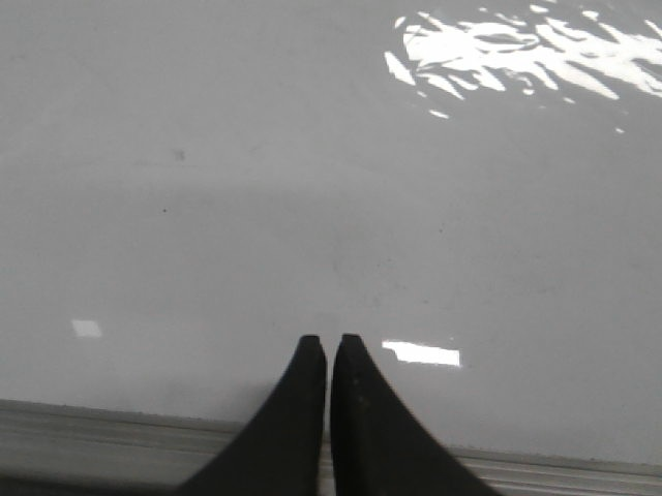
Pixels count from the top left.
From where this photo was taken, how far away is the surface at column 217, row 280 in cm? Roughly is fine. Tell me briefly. Close to 15 cm.
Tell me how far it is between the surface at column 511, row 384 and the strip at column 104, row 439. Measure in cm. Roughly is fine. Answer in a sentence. My estimate is 12 cm.
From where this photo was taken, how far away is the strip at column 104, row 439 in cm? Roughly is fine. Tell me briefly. 14 cm.
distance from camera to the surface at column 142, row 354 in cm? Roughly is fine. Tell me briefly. Depth: 15 cm.
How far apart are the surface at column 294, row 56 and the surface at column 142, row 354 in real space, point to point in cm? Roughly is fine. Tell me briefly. About 10 cm, straight-line.
